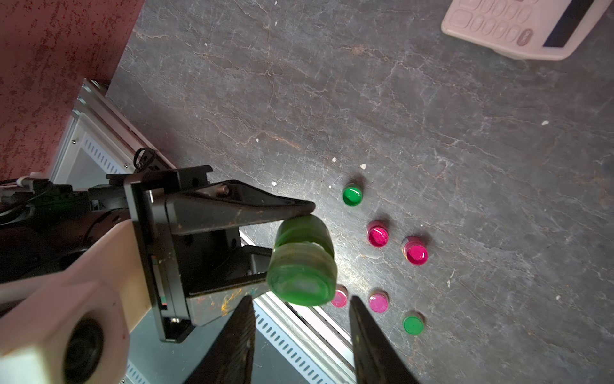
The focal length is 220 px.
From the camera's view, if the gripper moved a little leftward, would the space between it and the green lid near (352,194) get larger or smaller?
larger
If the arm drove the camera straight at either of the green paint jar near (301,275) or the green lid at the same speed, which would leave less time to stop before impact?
the green paint jar
